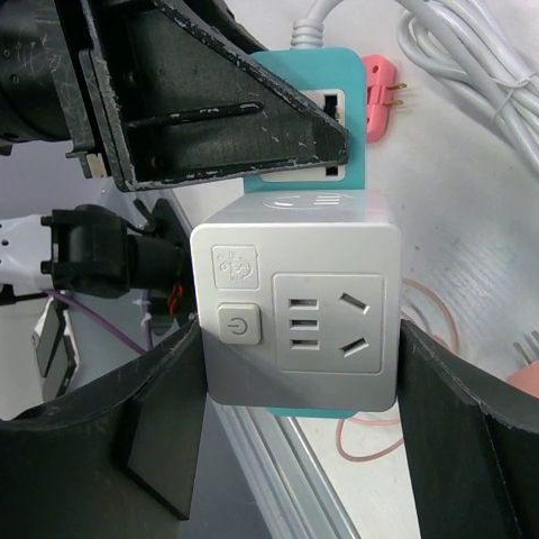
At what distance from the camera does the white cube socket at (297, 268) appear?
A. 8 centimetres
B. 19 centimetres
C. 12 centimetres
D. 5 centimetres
C
